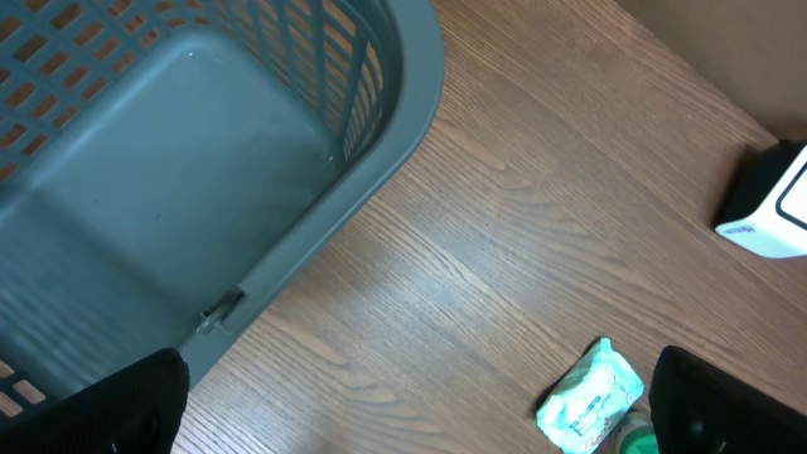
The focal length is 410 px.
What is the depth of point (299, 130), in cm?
44.5
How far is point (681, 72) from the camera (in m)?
0.51
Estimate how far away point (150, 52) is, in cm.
41.6
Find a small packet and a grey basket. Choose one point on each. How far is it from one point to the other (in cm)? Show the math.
Small packet: at (593, 397), depth: about 44.8 cm
Grey basket: at (214, 119), depth: about 43.6 cm
Gap in the image plane: about 51.0 cm
Depth gap = 44.8 - 43.6 = 1.2 cm
Distance = sqrt(gap in the image plane^2 + depth gap^2) = sqrt(51.0^2 + 1.2^2) = 51.0 cm
